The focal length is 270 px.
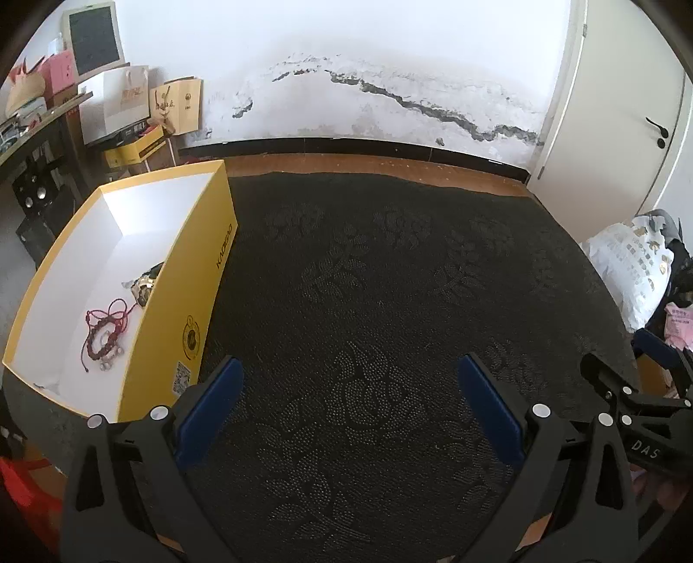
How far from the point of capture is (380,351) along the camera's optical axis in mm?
258

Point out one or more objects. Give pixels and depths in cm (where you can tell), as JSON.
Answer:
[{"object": "red beaded bracelet", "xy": [102, 334]}, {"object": "yellow box", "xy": [182, 303], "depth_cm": 19.6}]

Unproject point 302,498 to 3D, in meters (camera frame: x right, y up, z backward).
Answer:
(-0.037, -0.178, -0.162)

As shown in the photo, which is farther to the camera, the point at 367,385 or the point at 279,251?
the point at 279,251

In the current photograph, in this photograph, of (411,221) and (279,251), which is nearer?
(279,251)

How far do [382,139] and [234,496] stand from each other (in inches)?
67.06

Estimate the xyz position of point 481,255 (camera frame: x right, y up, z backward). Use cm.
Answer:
(20.0, 3.8, -36.1)

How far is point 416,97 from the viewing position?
124.1 cm

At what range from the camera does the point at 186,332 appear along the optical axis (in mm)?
202

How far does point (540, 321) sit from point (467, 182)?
4.664 feet

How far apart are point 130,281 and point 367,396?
34.1cm

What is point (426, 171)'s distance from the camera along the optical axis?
4.822ft

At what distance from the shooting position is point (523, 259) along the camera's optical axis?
0.367 meters

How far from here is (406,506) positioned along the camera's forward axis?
16.0cm

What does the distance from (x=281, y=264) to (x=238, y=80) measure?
4.816 feet

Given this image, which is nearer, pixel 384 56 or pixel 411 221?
pixel 411 221

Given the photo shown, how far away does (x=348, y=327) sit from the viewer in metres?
0.273

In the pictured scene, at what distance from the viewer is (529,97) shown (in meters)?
1.113
